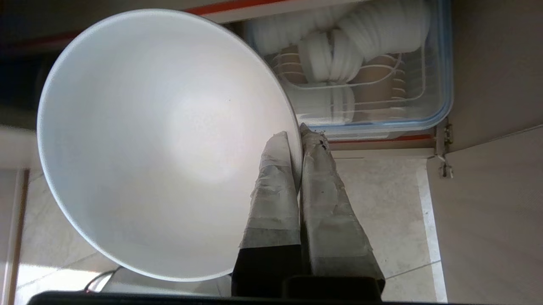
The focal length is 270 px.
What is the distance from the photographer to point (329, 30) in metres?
0.44

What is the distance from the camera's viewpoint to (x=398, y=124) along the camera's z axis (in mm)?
382

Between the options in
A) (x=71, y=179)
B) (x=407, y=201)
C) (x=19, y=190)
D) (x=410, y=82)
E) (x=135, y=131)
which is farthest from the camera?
(x=19, y=190)

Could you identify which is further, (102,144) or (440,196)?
(440,196)

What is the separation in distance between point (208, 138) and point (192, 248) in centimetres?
6.4

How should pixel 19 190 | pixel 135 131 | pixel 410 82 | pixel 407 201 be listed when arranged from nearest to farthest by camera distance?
pixel 135 131 < pixel 410 82 < pixel 407 201 < pixel 19 190

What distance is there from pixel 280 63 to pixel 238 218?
14.81 inches

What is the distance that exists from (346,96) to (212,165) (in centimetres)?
31.8

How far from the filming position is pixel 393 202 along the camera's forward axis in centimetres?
65.5

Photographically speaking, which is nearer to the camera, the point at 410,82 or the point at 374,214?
the point at 410,82

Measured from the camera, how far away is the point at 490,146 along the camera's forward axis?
328mm

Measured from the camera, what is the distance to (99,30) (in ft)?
0.36

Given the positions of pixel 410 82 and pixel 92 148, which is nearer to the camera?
pixel 92 148

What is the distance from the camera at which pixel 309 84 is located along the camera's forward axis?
1.473 ft

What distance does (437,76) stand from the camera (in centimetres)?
37.2

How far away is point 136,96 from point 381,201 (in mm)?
634

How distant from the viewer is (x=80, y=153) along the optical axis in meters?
0.14

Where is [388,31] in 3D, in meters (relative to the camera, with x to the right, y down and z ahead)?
(0.182, -0.189, 0.424)

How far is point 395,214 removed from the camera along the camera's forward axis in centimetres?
65.1

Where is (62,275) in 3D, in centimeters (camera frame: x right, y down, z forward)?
(-69.3, 40.7, 89.6)

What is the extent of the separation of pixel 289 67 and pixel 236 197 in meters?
0.35

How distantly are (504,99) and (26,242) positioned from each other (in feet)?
4.44

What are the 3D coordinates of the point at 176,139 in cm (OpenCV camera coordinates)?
(-5.8, -0.8, 16.7)
